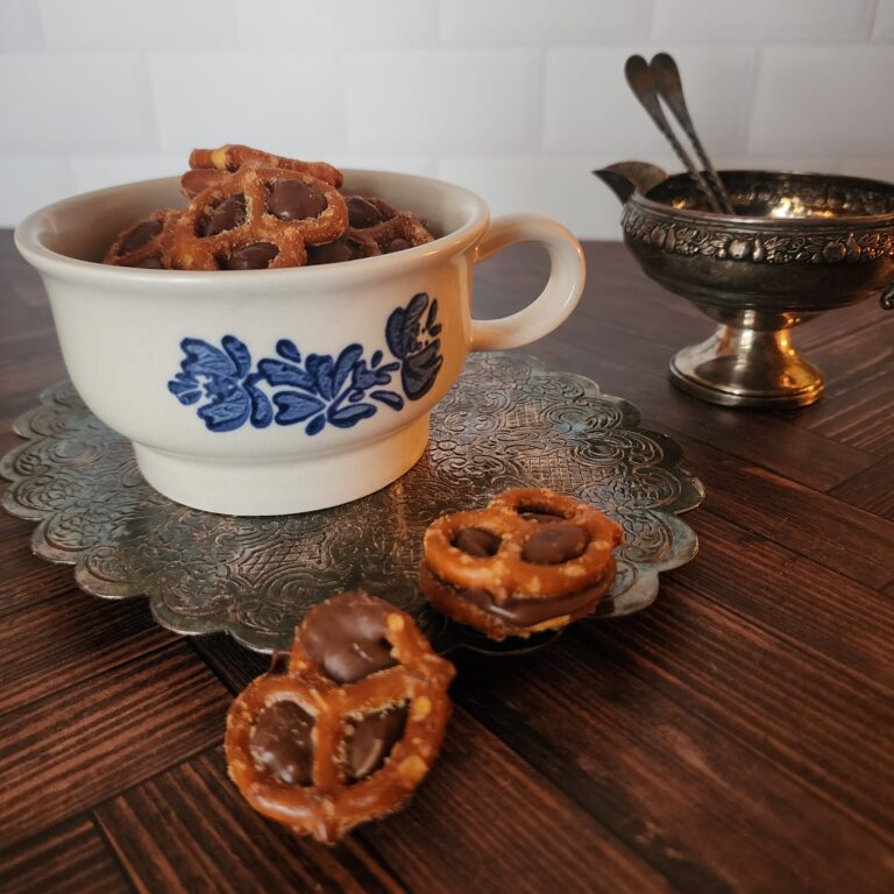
The spot at (858, 515) appears at a camera distance of thirty-four centimetres.
Seen from the camera, of the ceramic cup at (281, 343) and the silver spoon at (682, 115) the further one is the silver spoon.
Seen from the camera, of the chocolate candy piece at (513, 604) and the silver bowl pedestal foot at (746, 370) the further one is the silver bowl pedestal foot.
For the chocolate covered pretzel at (340, 718) versus the pile of pretzels at (264, 219), closer to the camera is the chocolate covered pretzel.
The range from the camera to the spot at (583, 78) is sixty-five centimetres.
The photo places the spot at (325, 305) at a depth of thirty-one centimetres.
The spot at (669, 193) sits forty-seven centimetres from the camera.
The chocolate candy piece at (513, 604) and the ceramic cup at (281, 343) are nine centimetres apart.
